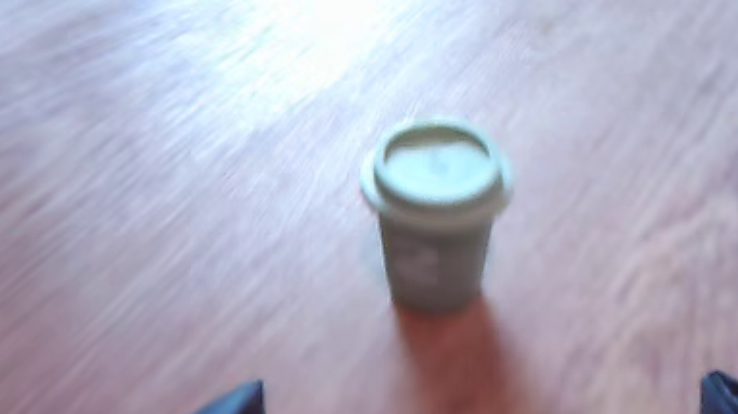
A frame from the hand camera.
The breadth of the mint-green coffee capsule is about 28 mm.
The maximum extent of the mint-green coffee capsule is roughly 49 mm.
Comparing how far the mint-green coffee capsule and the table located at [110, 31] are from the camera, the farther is the table.
